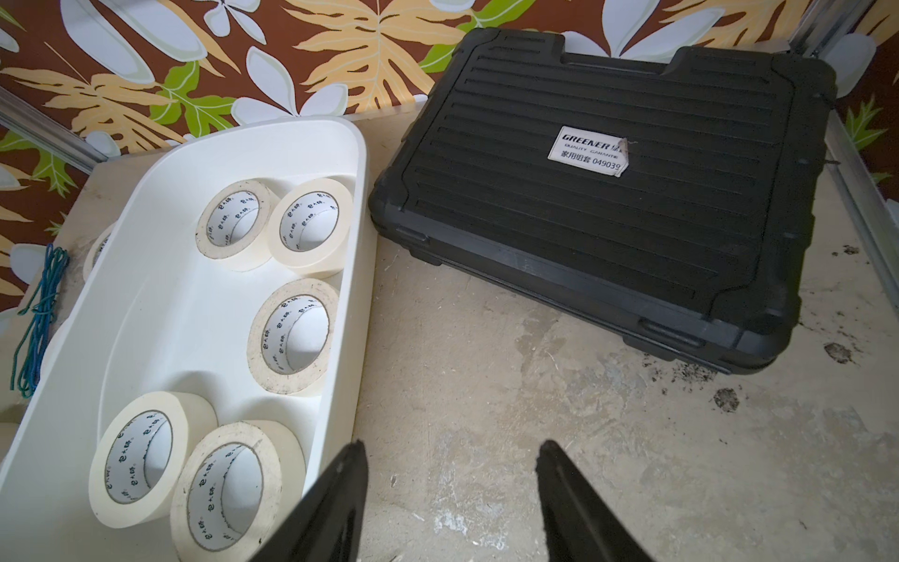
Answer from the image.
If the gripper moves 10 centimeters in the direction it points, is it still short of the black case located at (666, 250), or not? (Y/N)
Y.

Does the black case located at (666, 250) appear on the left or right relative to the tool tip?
Right.

